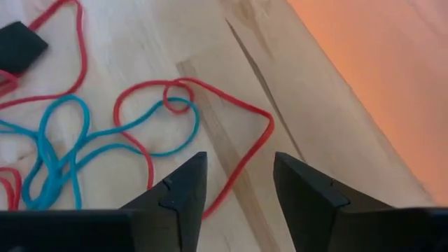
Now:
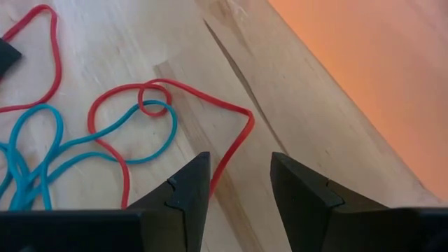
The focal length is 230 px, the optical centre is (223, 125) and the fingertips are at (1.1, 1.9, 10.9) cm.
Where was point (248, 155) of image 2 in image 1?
[266, 155]
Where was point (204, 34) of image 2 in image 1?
[226, 35]
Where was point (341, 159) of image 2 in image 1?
[350, 162]
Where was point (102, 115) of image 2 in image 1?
[126, 109]
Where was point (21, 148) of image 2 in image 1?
[49, 136]
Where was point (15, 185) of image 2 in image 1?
[47, 169]
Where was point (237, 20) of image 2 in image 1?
[259, 22]
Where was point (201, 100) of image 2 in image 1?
[222, 100]
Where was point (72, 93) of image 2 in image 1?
[97, 86]
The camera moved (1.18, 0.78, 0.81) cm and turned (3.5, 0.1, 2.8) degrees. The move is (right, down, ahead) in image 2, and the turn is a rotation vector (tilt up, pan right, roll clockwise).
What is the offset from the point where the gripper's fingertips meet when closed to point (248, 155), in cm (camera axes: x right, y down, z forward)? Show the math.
Same point in image 1: (266, 155)
Lens distortion: small
Corrected for the turn = (266, 155) rotated by (-3.5, -0.1, -2.8) degrees = (268, 167)
Parallax in x = 268 - 248 = 20 px
Pixels from centre = 268 - 223 = 45 px
Depth = (focal length * move right - pixels from centre * move ahead) / parallax = (230 * 1.18 - 45 * 0.81) / 20 = (271.4 - 36.45) / 20 = 234.95 / 20 = 11.7 cm
Right of the camera = (x - centre x) * depth / focal length = (248 - 223) * 11.7 / 230 = 1.3 cm
Down from the camera = (y - centre y) * depth / focal length = (155 - 125) * 11.7 / 230 = 1.5 cm
From the fingertips = (right, down, depth) - fingertips = (1.3, 1.5, 11.7) - (1.1, 1.9, 10.9) = (0.2, -0.4, 0.8) cm
Between the fingers? maybe
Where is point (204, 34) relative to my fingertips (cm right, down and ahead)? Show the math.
Same point in image 1: (226, 35)
Lens distortion: small
Corrected for the turn = (226, 35) rotated by (-3.5, -0.1, -2.8) degrees = (222, 51)
Parallax in x = 222 - 204 = 18 px
Pixels from centre = 222 - 223 = -1 px
Depth = (focal length * move right - pixels from centre * move ahead) / parallax = (230 * 1.18 - (-1) * 0.81) / 18 = (271.4 - (-0.81)) / 18 = 272.21 / 18 = 15.1 cm
Right of the camera = (x - centre x) * depth / focal length = (204 - 223) * 15.1 / 230 = -1.2 cm
Down from the camera = (y - centre y) * depth / focal length = (34 - 125) * 15.1 / 230 = -6.0 cm
From the fingertips = (right, down, depth) - fingertips = (-1.2, -6.0, 15.1) - (1.1, 1.9, 10.9) = (-2.3, -7.9, 4.2) cm
Between the fingers? no
